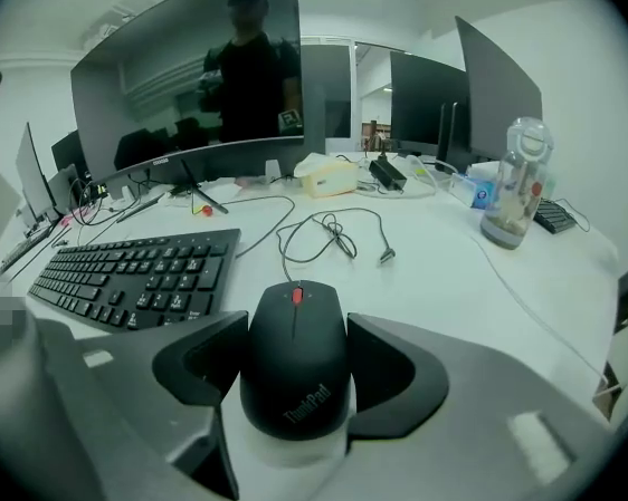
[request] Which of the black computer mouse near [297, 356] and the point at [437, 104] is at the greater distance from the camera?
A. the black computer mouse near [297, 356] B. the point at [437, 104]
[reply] B
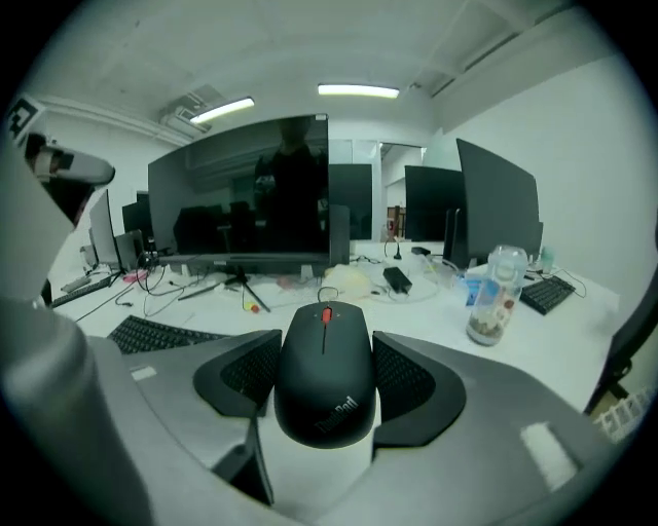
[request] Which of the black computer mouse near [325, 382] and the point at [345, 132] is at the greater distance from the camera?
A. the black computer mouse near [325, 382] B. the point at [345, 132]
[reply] B
